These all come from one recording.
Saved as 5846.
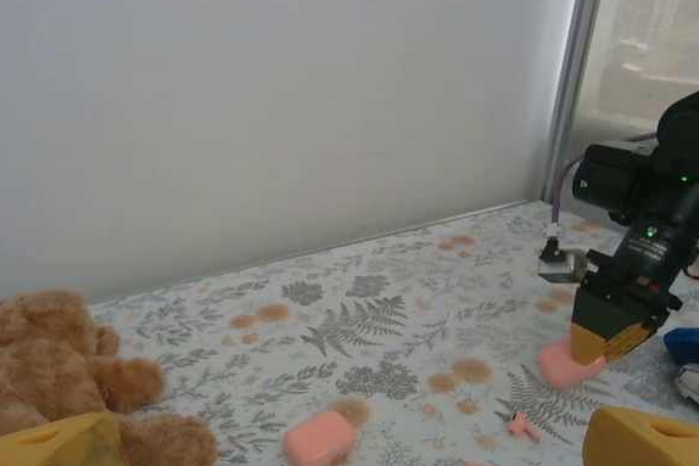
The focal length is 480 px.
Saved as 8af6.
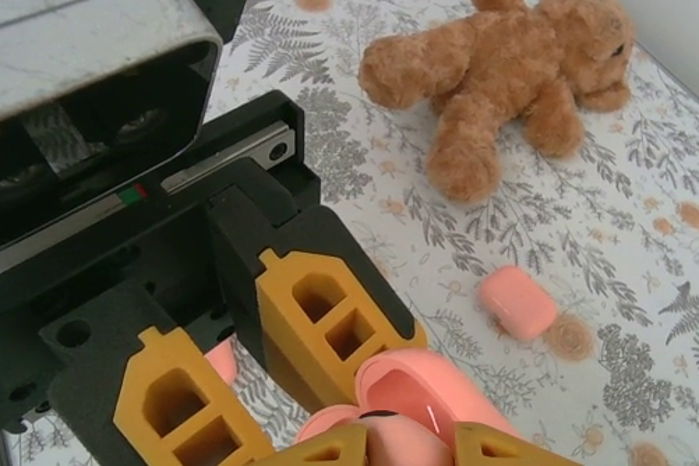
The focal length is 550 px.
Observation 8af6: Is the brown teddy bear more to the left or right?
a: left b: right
b
